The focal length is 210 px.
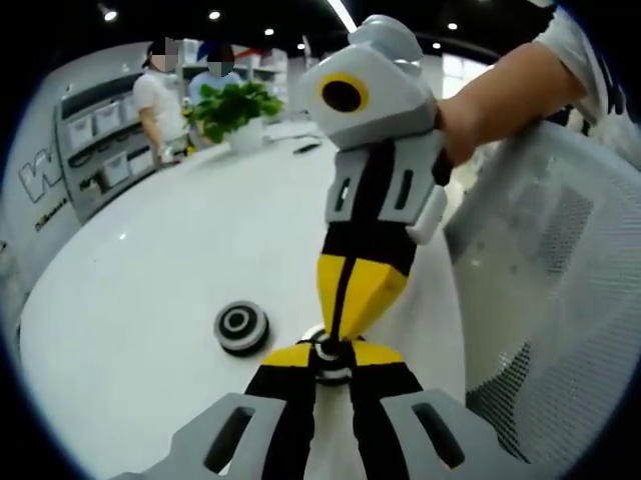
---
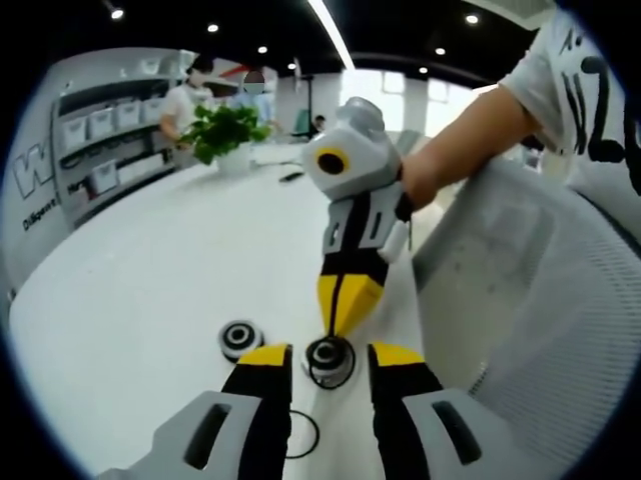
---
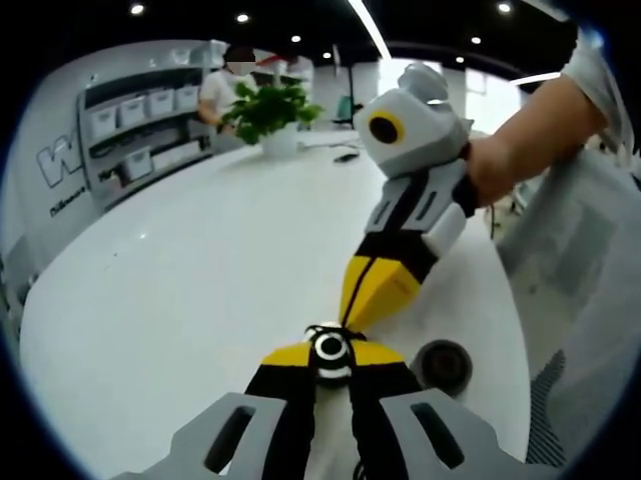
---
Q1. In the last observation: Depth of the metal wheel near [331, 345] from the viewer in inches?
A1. Relative to the camera, the metal wheel near [331, 345] sits at a depth of 4.9 inches.

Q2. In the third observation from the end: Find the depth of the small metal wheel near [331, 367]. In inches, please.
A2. The small metal wheel near [331, 367] is at a depth of 4.5 inches.

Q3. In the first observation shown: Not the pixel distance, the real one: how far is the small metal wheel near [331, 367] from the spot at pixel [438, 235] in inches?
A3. The spot at pixel [438, 235] lies at a distance from the small metal wheel near [331, 367] of about 8.0 inches.

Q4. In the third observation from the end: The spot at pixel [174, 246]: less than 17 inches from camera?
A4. yes

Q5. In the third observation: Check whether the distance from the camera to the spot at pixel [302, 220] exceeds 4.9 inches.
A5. yes

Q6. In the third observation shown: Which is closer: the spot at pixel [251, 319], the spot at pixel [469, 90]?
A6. Comparing how far the spot at pixel [251, 319] and the spot at pixel [469, 90] are from the camera, the nearer is the spot at pixel [251, 319].

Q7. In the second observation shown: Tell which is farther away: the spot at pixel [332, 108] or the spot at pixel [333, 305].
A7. Of the spot at pixel [332, 108] and the spot at pixel [333, 305], the more remote from the camera is the spot at pixel [332, 108].

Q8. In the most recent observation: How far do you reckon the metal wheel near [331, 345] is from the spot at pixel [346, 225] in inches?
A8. The estimated distance from the spot at pixel [346, 225] to the metal wheel near [331, 345] is 7.1 inches.

